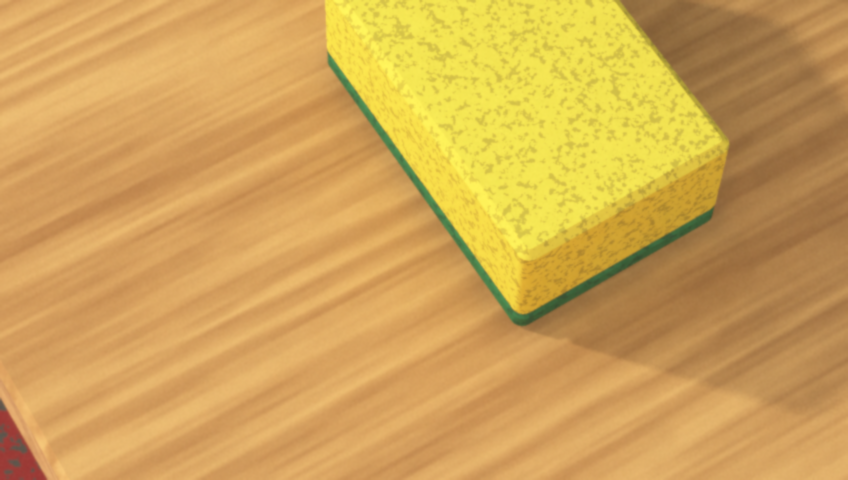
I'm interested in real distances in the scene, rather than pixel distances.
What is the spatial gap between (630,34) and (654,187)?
0.04 m

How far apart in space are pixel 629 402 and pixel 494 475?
0.04 meters

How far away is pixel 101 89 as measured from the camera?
665 millimetres

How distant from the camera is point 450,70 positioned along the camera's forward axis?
2.047 ft

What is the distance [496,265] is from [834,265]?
0.285 ft

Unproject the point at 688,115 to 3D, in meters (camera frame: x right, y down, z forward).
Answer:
(0.063, -0.030, 0.619)

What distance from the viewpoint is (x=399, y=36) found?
62.8 cm

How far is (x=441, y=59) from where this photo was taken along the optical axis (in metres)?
0.62

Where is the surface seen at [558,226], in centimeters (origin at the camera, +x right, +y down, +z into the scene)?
(3.1, -0.3, 60.5)

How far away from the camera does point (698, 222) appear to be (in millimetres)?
645

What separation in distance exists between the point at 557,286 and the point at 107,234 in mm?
113

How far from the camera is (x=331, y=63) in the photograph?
66.4cm

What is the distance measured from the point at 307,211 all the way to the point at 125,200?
0.05 meters

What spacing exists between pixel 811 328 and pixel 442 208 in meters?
0.10

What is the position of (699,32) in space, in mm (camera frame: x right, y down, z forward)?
(72, -54, 675)

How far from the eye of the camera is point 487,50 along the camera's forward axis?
0.63m

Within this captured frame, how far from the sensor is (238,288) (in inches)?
25.16

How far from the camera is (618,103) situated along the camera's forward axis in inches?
24.42
